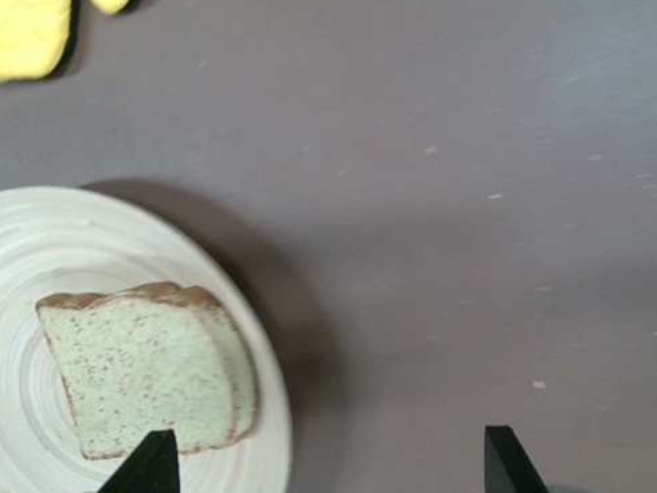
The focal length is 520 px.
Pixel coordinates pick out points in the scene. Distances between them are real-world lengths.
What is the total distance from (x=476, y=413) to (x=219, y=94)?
25.4 centimetres

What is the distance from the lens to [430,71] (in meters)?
0.290

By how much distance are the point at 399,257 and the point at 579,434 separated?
153 millimetres

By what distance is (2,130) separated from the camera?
372 mm

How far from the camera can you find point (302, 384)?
34.7 centimetres

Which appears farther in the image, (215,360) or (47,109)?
(47,109)

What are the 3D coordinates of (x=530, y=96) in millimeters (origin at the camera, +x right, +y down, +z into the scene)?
(111, -83, 279)

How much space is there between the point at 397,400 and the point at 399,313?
0.059 meters

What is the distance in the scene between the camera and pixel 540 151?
0.282 m

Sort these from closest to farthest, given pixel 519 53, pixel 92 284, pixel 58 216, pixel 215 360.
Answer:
pixel 519 53, pixel 215 360, pixel 58 216, pixel 92 284

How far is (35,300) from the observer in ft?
1.207

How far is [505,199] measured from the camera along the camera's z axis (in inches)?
11.46

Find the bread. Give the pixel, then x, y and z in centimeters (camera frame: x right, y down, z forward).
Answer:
[148,367], at (-11.1, 7.5, 33.0)

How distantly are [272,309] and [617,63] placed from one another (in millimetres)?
248

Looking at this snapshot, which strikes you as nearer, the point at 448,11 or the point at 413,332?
the point at 448,11

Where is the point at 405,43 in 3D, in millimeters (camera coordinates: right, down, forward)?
(44, -115, 292)

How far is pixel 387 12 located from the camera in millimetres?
291

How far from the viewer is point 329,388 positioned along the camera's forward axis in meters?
0.342
